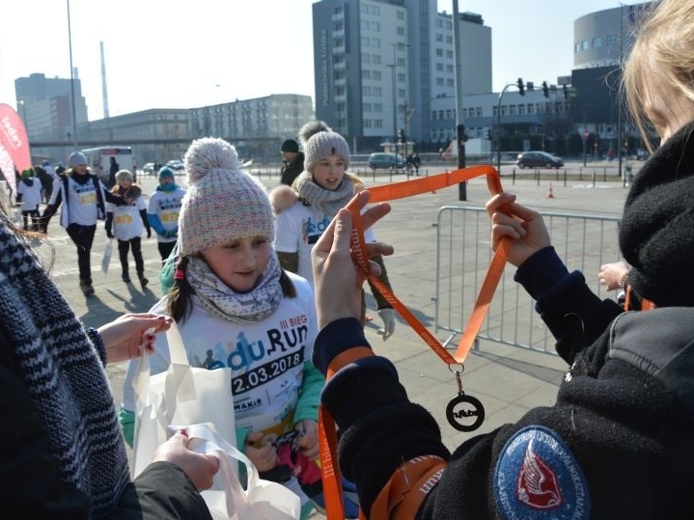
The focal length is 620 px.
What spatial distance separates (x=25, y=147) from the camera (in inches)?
567

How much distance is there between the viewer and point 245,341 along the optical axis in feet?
7.85

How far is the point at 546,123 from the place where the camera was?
75855mm

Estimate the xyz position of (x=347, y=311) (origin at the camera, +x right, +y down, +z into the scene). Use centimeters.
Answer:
(0, 11, 133)

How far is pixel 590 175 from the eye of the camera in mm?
37207

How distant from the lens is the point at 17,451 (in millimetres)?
800

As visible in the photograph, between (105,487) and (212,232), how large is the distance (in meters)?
1.49

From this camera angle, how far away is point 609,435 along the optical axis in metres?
0.78

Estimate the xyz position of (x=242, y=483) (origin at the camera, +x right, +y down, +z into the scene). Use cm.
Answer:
(-42, 90, 247)

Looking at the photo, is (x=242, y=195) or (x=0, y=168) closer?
(x=242, y=195)

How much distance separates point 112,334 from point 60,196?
28.2 feet

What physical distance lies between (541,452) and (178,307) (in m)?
1.83

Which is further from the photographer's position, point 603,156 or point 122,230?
point 603,156

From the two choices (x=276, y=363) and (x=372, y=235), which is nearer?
(x=276, y=363)

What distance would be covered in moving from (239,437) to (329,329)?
1.12 metres

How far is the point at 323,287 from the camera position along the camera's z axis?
1.34 metres

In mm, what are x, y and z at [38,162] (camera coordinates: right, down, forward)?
(-31219, -9854, 62244)

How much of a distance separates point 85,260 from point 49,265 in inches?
321

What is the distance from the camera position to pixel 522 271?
173 cm

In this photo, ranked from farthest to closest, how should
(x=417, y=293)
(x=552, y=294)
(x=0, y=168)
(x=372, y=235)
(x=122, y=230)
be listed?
1. (x=0, y=168)
2. (x=122, y=230)
3. (x=417, y=293)
4. (x=372, y=235)
5. (x=552, y=294)

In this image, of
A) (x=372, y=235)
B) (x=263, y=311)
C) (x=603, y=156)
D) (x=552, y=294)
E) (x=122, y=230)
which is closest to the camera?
(x=552, y=294)

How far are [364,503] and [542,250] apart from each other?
930 millimetres

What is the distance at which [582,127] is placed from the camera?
7566 centimetres
